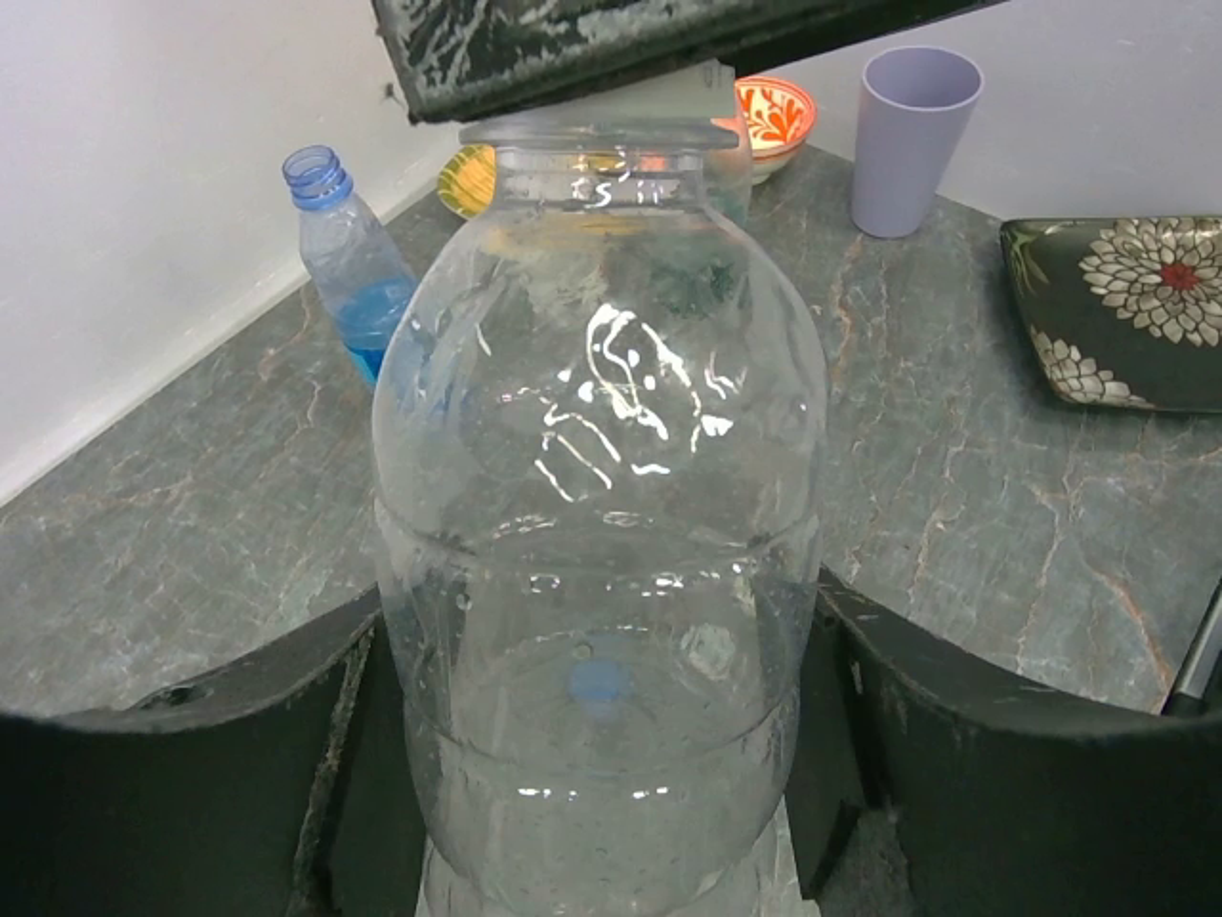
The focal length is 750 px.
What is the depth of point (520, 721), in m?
0.079
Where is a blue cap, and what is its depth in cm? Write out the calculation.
Pixel: (316, 176)
Edge pixels: (301, 149), (329, 205)
Span in pixels = √((329 − 301)² + (205 − 149)²) = 63 px
Actual span ≈ 3.2 cm
Depth = focal length × actual span ÷ span in pixels = 750 × 3.2 ÷ 63 = 38.1 cm
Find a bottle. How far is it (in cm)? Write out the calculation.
Pixel: (363, 277)
Edge pixels: (314, 279), (390, 239)
Span in pixels = √((390 − 314)² + (279 − 239)²) = 86 px
Actual span ≈ 4.9 cm
Depth = focal length × actual span ÷ span in pixels = 750 × 4.9 ÷ 86 = 42.7 cm
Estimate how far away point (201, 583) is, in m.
0.506
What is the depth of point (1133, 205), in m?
0.620
